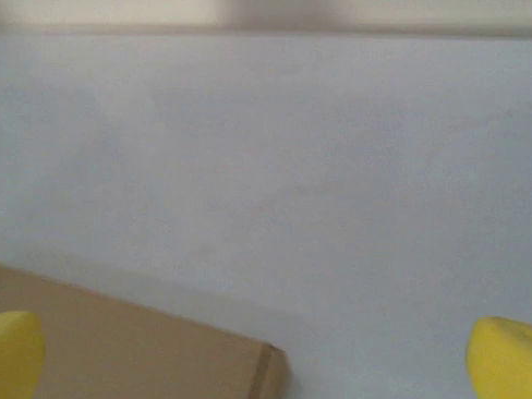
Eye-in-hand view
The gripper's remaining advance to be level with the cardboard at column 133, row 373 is 4.5 inches.
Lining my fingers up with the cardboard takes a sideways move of 2.9 inches left.
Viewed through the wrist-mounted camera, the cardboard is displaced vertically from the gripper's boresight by 6.1 inches down.
